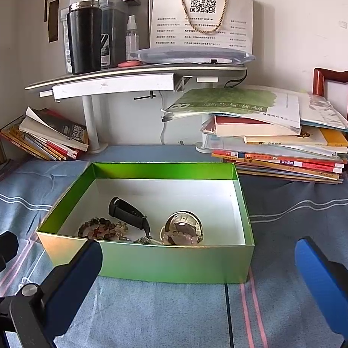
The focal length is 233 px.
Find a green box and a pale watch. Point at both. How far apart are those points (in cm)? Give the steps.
Green box: pixel (165, 262), depth ~ 25.4 cm
Pale watch: pixel (184, 228), depth ~ 33.7 cm
Difference in the image plane ~ 2.7 cm
Depth difference = 33.7 - 25.4 = 8.3 cm
Straight-line distance = sqrt(difference in the image plane**2 + depth difference**2) = sqrt(2.7**2 + 8.3**2) = 8.7 cm
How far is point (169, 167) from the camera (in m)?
0.424
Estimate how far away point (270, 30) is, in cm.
55.7
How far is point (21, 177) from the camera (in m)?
0.513
